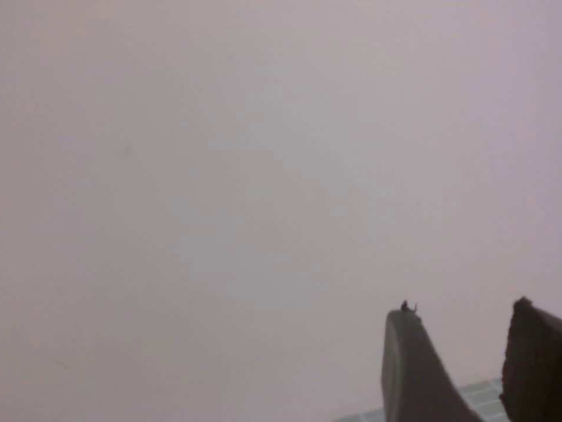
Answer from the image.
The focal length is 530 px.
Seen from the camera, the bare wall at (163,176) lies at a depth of 0.598 meters.
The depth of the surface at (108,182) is 0.585 meters.
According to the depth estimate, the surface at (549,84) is 0.693 meters from the camera.
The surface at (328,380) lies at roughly 0.683 meters from the camera.
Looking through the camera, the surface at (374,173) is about 0.657 meters away.
